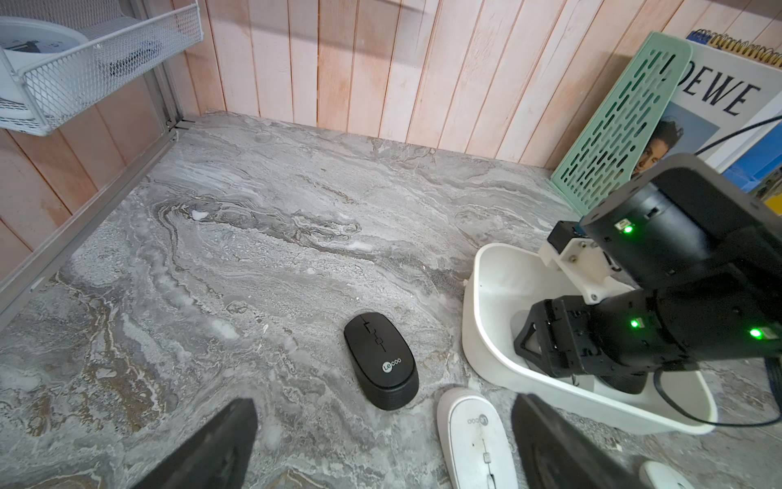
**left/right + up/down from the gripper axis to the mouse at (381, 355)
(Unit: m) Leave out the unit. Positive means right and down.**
[-0.003, 0.116]

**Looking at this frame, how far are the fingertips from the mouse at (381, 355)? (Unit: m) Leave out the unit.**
0.174

